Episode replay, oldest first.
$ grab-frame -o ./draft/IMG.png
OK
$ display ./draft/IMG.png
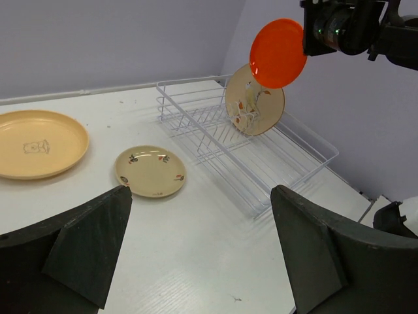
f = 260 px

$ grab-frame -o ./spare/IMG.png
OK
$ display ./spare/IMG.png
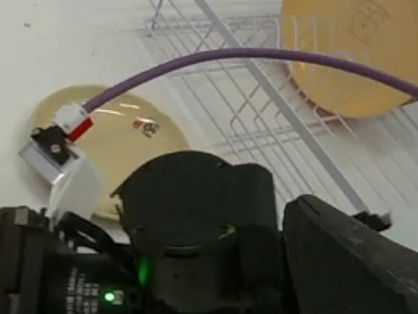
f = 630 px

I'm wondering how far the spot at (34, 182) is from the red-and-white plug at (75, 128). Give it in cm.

12.6 centimeters

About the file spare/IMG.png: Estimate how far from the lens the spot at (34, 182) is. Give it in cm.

49.0 centimeters

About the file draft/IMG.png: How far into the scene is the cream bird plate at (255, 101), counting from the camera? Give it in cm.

72.8 centimeters

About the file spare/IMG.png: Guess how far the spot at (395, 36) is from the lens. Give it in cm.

65.7 centimeters

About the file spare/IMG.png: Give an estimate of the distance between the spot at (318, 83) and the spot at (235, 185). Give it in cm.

46.0 centimeters

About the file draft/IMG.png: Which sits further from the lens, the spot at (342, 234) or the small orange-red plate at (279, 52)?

the small orange-red plate at (279, 52)

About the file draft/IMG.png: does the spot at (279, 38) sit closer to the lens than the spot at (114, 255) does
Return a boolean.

false

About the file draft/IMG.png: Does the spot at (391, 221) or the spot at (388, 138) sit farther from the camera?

the spot at (388, 138)

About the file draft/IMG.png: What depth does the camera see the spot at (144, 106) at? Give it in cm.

73.0 centimeters

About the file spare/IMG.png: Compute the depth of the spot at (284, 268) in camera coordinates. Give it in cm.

28.5 centimeters

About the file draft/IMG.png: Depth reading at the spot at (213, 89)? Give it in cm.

94.9 centimeters

